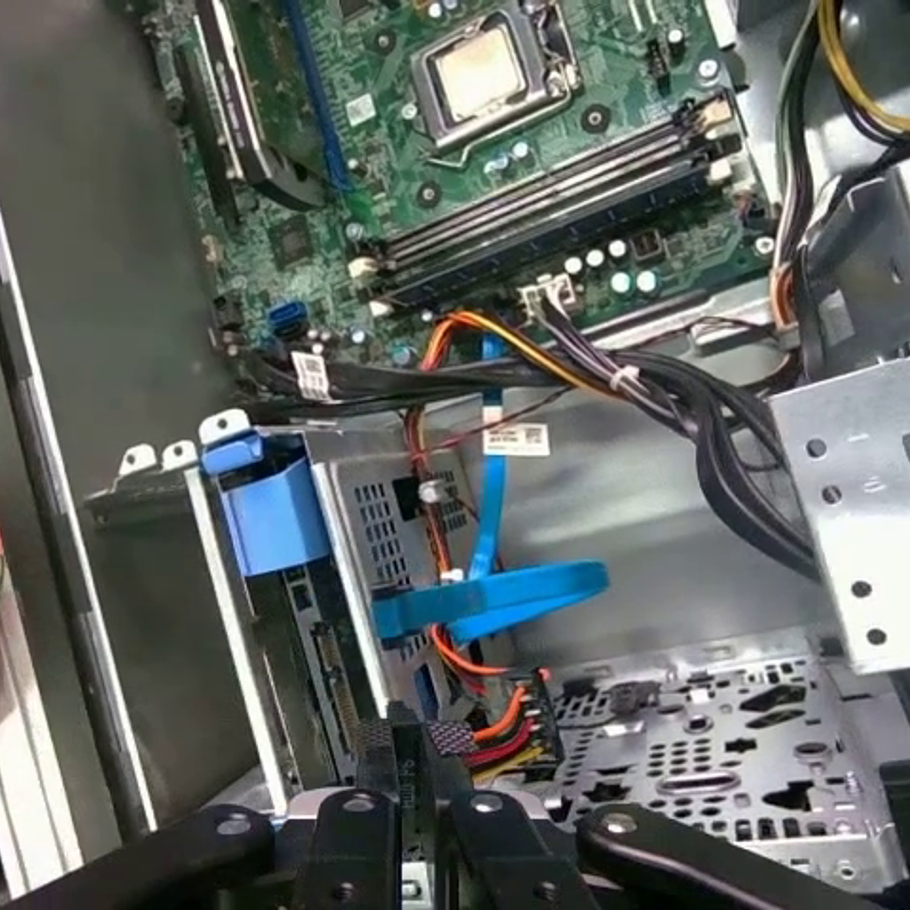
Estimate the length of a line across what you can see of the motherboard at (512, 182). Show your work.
Real span ≈ 26.5 cm
Endpoints: (188, 182), (757, 182)
Span in the image = 757 − 188 = 569 px
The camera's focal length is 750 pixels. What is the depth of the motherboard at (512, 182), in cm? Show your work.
Distance = focal length × real span ÷ span in the image = 750 × 26.5 ÷ 569 = 34.9 cm
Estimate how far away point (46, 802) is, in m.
0.484
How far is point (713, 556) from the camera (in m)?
0.314
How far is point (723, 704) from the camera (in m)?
0.267
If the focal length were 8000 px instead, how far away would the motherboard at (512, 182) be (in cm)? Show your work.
Distance = focal length × real span ÷ span in the image = 8000 × 26.5 ÷ 569 = 372.6 cm
